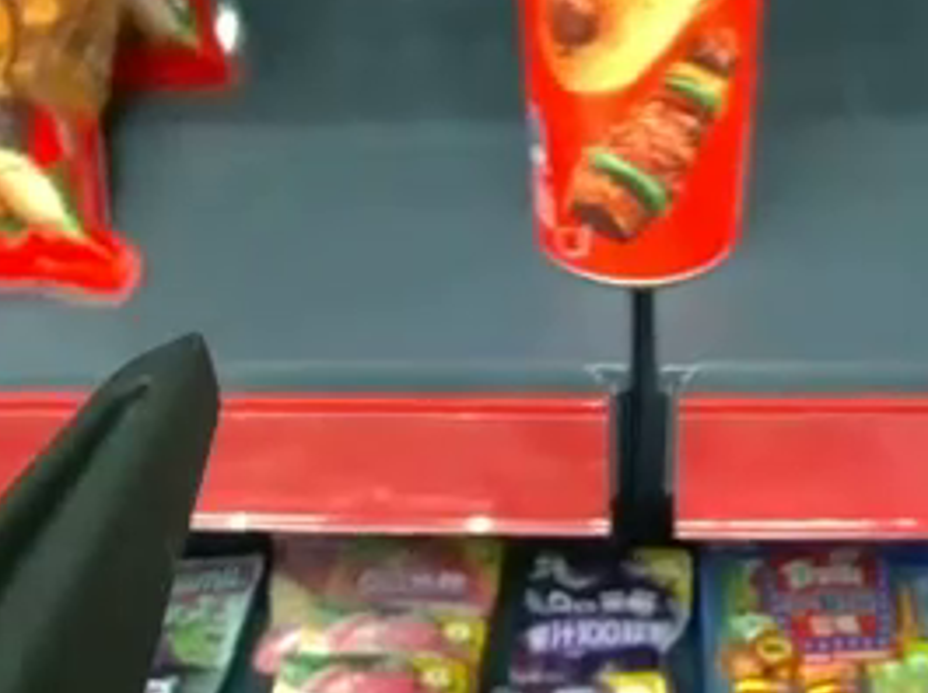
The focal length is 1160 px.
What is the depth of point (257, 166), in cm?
39.9
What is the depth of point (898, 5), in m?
0.478
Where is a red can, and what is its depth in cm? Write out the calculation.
Position in the image: (635, 12)
Edges: (523, 35), (761, 35)
Size in pixels = 761 − 523 = 238 px
Physical size ≈ 6.3 cm
Distance from the camera = focal length × physical size ÷ size in pixels = 1160 × 6.3 ÷ 238 = 30.7 cm
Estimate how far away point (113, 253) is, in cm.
35.1
